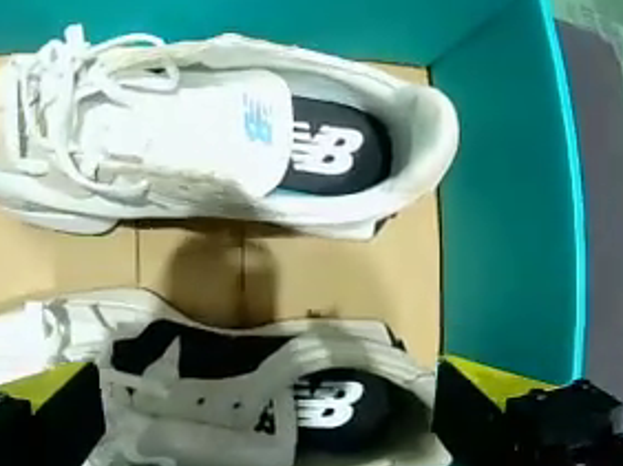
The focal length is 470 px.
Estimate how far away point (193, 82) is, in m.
0.224
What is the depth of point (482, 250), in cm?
27.4
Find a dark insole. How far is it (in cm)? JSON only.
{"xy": [339, 142], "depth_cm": 26.9}
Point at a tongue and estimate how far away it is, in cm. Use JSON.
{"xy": [222, 131], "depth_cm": 22.1}
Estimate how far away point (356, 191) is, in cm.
26.9
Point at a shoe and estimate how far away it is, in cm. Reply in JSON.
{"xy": [85, 138], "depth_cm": 20.3}
